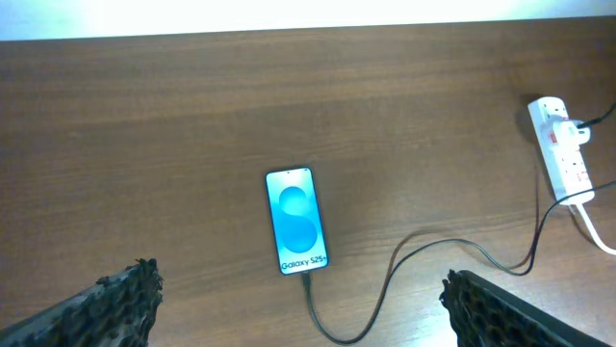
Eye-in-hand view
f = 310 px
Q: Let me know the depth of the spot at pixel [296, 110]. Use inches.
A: 21 in
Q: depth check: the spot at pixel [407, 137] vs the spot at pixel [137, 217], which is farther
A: The spot at pixel [407, 137]
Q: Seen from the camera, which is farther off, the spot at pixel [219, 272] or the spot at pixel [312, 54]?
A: The spot at pixel [312, 54]
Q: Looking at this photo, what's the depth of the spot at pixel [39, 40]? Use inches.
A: 19 in
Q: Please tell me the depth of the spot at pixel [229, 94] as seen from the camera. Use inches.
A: 21 in
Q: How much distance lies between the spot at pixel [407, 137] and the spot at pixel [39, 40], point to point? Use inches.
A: 25 in
